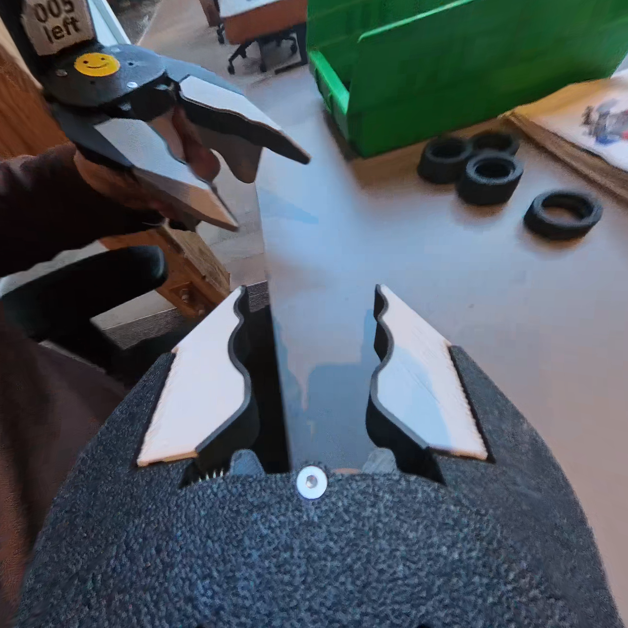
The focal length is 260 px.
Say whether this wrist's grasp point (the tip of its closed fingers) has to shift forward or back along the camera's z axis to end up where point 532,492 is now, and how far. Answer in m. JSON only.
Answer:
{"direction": "back", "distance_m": 0.098}

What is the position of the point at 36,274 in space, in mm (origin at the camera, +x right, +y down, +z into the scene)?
(-1471, -207, 1398)

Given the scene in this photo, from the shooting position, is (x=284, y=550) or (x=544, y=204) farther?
(x=544, y=204)

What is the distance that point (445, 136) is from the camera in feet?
0.819

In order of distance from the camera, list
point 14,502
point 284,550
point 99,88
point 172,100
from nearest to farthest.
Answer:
1. point 284,550
2. point 14,502
3. point 99,88
4. point 172,100

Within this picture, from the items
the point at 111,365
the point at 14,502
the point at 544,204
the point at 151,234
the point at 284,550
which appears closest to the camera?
the point at 284,550

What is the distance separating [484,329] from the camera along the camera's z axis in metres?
0.178

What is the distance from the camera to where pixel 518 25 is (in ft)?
0.705

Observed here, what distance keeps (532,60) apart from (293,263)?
0.287 m

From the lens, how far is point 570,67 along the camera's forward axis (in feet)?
0.829

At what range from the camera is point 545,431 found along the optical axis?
14.4cm

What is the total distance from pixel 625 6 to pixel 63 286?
1.946 feet

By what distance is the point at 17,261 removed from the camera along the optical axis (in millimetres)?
273

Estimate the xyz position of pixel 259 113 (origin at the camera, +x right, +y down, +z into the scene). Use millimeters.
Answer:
(-37, -135, 178)

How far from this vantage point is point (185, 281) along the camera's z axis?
91.6cm

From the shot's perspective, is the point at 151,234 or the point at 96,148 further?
the point at 151,234

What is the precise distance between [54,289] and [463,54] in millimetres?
469

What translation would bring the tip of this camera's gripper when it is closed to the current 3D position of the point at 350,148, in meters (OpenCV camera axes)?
(0.044, -0.182, 0.159)

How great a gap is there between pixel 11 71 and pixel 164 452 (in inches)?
29.88

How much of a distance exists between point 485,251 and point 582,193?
0.078 m

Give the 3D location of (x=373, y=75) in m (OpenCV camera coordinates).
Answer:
(0.050, -0.202, 0.223)

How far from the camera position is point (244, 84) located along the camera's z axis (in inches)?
89.41

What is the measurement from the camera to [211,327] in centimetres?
10.1

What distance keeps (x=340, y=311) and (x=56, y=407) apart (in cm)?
21.2

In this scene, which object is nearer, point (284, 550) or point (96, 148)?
point (284, 550)

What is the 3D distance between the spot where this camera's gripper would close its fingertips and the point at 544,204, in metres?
0.206

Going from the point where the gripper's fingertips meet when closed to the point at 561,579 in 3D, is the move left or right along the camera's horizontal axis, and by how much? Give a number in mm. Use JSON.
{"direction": "right", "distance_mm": 41}
